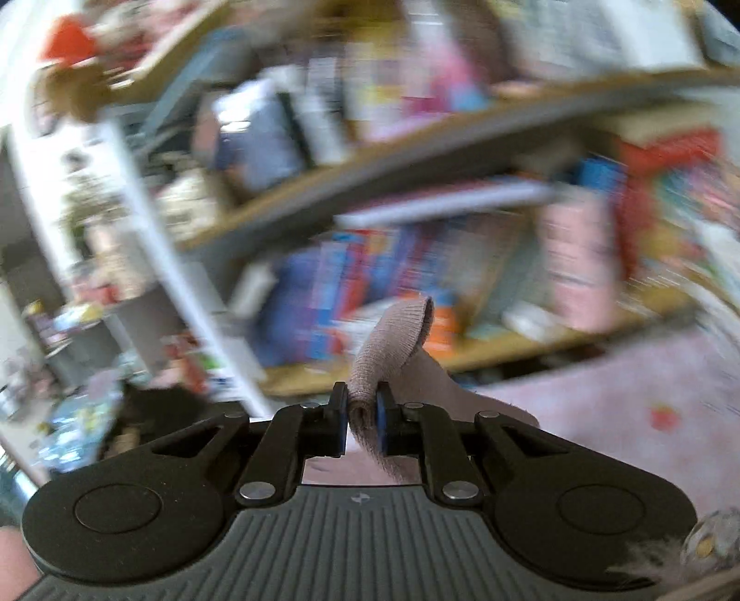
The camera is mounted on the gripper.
camera range gap the surface at <440, 415> over the surface at <422, 574>: 2.0 inches.
farther object (the surface at <171, 243> | the surface at <354, 20>): The surface at <171, 243>.
sensor-to-surface at <93, 185> distance: 24.0 inches.
the surface at <72, 350> → the surface at <93, 185> length: 27.6 inches.
camera range to the surface at <72, 350>: 37.2 inches.
the surface at <412, 540> camera distance: 1.7 inches.
